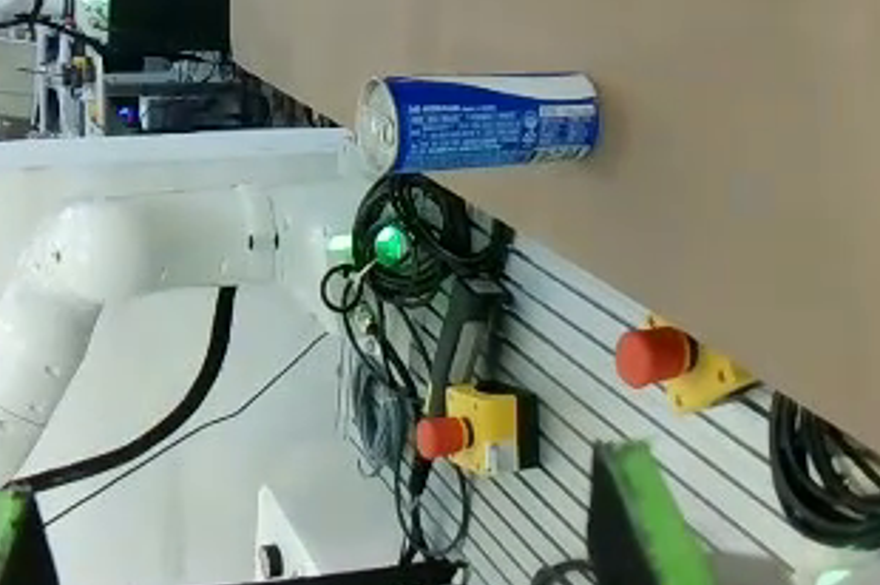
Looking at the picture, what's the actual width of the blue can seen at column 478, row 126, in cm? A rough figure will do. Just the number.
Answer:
5
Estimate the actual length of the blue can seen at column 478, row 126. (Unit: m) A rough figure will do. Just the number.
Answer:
0.14
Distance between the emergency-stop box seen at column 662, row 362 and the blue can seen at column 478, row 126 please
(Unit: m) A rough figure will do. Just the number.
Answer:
0.20
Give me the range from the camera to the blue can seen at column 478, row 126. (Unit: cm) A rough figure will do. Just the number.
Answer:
54
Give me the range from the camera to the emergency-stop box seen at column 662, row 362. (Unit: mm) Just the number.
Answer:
602
